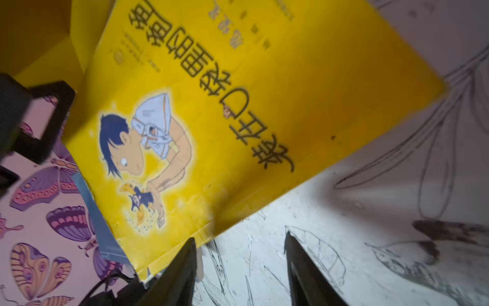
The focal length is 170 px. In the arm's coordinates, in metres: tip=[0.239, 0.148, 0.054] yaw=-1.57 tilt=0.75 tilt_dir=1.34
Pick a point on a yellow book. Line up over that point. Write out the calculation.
Yellow book: at (231, 94)
Where the gripper would land: (281, 205)
Offset right in the picture ≈ -0.012 m
Offset up in the picture ≈ 0.074 m
Picture right, in the arm's axes = (cos(yaw), sin(yaw)) = (cos(-1.57), sin(-1.57)) = (0.001, -1.000)
Picture up, in the arm's axes = (-sin(yaw), cos(yaw)) = (1.000, 0.001)
Move = offset right · picture right + offset up · picture up = -0.012 · (0.001, -1.000) + 0.074 · (1.000, 0.001) = (0.074, 0.012) m
Goal = tip + move = (0.239, 0.148) + (0.074, 0.012) = (0.313, 0.160) m
Distance to move = √(0.074² + 0.012²) = 0.075 m
Lined up before the move (within 0.02 m)? 0.075 ≥ 0.02, so no
